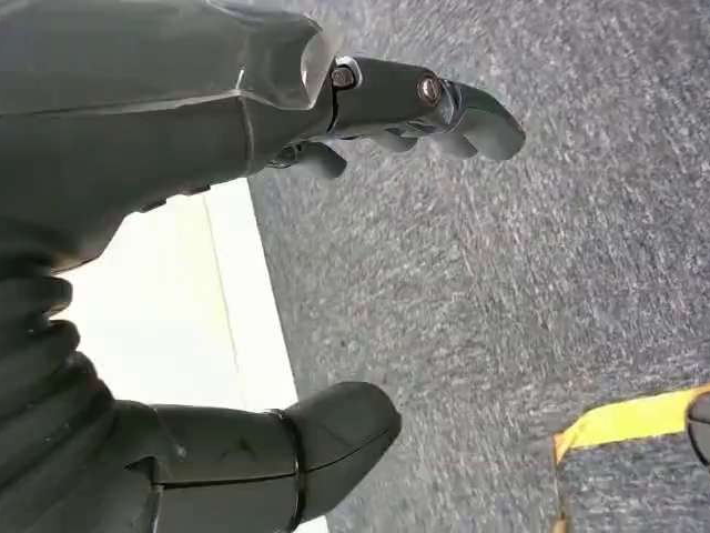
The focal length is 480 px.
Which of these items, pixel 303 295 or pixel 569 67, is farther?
pixel 303 295

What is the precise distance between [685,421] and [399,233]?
1.683 ft

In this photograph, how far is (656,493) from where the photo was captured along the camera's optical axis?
20.75 inches

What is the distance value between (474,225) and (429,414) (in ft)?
1.115

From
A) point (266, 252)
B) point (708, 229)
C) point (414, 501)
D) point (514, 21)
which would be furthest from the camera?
point (266, 252)

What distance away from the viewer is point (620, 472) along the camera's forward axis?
0.560 metres

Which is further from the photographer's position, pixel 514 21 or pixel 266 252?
pixel 266 252

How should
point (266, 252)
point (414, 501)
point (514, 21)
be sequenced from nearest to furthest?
point (514, 21) < point (414, 501) < point (266, 252)

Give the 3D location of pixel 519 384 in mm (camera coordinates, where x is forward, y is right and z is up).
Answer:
(669, 240, -172)

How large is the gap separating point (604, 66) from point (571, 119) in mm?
70

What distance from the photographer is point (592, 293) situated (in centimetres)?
57.6

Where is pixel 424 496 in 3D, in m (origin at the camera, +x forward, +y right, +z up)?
(0.843, 0.126, -0.416)

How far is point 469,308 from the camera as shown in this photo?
2.410 feet

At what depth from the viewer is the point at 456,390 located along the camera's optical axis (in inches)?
30.12

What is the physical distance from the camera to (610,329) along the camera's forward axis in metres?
0.560

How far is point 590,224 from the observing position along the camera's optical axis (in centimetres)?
57.2

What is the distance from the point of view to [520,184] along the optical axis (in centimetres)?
64.9

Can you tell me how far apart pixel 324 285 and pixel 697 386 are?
0.715 metres

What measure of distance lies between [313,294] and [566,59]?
2.272 ft

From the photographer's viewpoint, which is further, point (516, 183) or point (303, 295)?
point (303, 295)

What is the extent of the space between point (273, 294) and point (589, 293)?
805 millimetres

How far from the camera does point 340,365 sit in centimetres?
101.6

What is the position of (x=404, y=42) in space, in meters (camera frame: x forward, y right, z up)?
(0.808, 0.086, 0.383)
